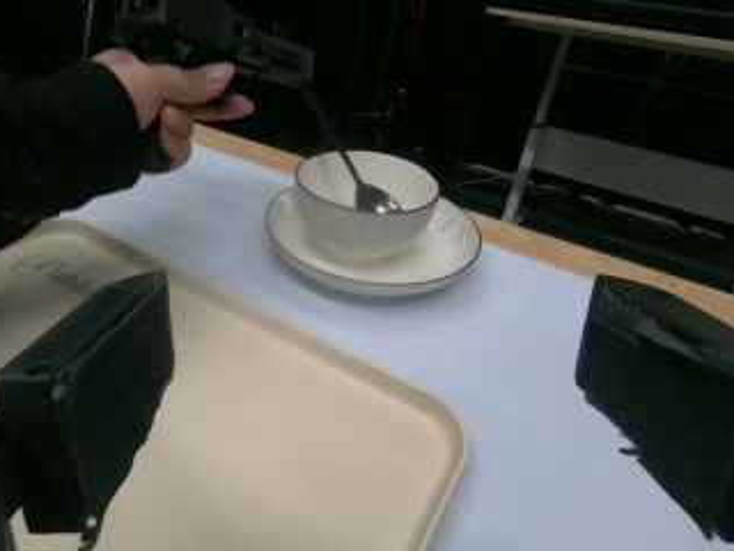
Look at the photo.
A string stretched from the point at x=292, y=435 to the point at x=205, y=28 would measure 245mm.
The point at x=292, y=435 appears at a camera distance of 271mm.
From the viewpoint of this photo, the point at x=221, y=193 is 502mm away.
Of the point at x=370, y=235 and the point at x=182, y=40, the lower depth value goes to the point at x=182, y=40.
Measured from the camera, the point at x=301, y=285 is 390mm away.
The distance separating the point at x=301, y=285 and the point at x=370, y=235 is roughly 70mm.
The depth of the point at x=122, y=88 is 290mm.
